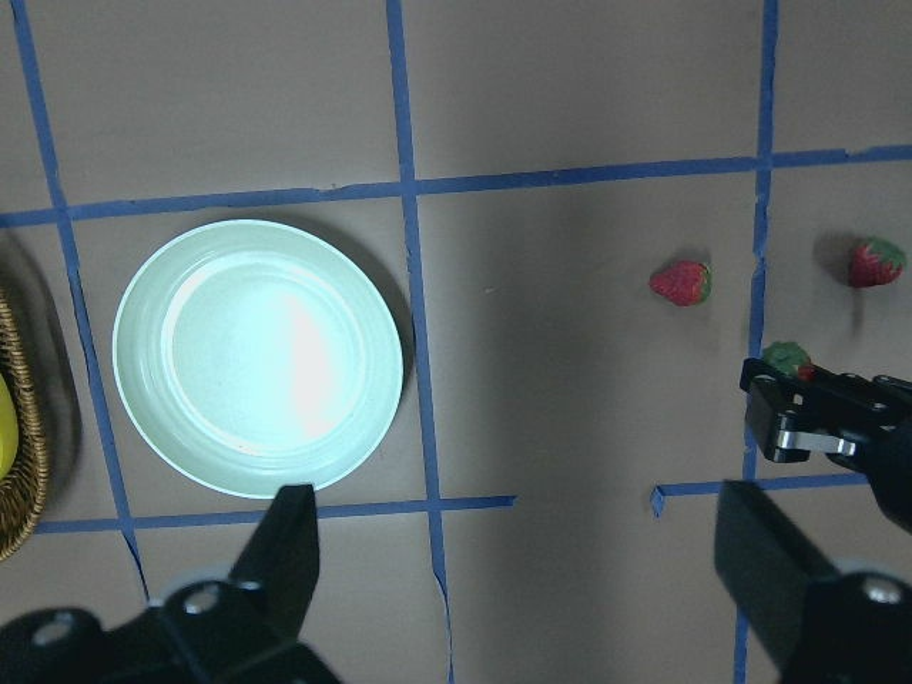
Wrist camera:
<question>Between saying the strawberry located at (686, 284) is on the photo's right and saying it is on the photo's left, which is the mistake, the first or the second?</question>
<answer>the second</answer>
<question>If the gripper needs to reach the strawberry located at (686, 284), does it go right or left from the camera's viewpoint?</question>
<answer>right</answer>
